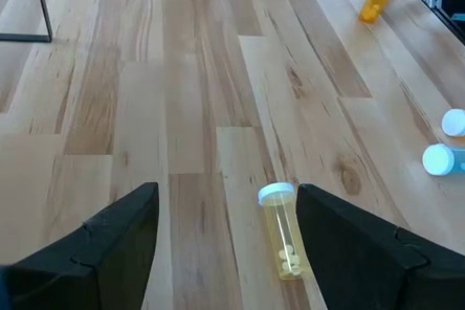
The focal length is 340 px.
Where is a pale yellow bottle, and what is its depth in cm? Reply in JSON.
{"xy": [283, 231], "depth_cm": 24.7}
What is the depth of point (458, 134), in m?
0.323
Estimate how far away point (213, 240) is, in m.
0.237
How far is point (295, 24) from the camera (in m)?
0.430
